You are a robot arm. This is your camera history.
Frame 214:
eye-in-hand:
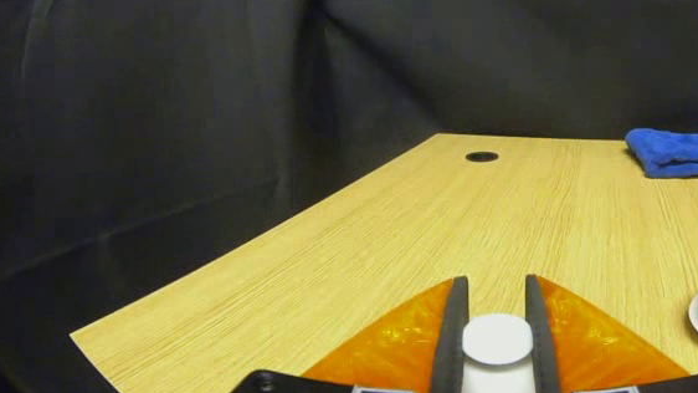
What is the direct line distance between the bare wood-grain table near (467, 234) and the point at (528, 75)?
43 cm
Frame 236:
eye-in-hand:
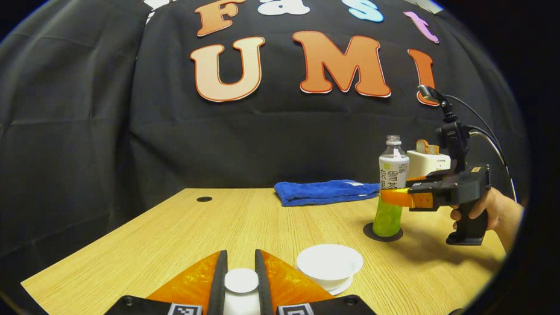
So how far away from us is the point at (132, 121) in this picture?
69 cm
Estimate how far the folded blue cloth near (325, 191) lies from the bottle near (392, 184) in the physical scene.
30 cm
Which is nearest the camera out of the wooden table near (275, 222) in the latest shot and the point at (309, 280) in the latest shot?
the point at (309, 280) in the latest shot
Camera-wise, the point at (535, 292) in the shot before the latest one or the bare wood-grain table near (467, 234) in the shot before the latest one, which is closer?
the point at (535, 292) in the shot before the latest one
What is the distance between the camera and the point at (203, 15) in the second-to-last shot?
55 cm
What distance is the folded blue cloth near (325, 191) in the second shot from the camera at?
62 cm
